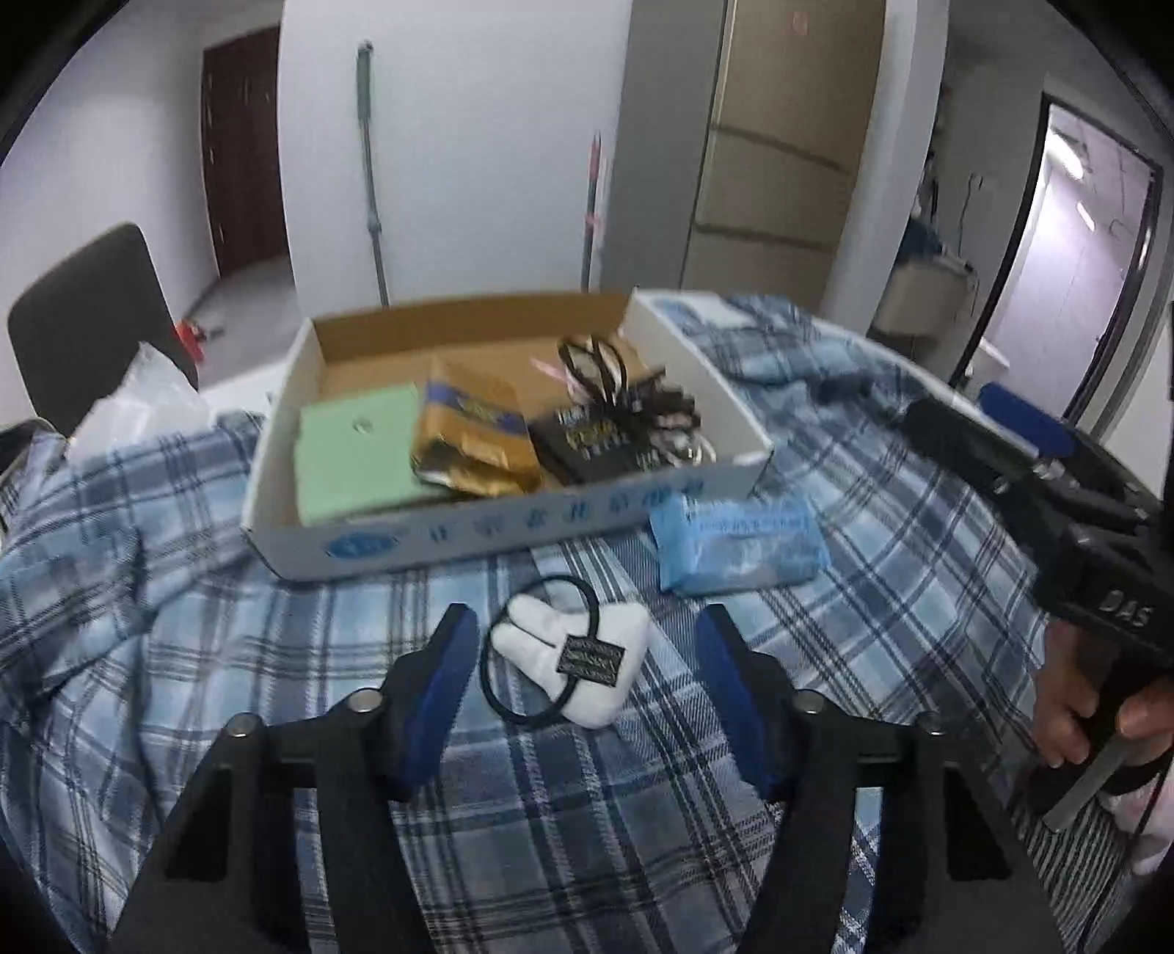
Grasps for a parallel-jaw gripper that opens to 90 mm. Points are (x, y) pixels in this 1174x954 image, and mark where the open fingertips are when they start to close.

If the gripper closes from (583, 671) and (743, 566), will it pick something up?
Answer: No

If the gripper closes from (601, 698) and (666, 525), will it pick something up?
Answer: No

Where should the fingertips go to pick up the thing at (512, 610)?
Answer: [[500, 715], [655, 624]]

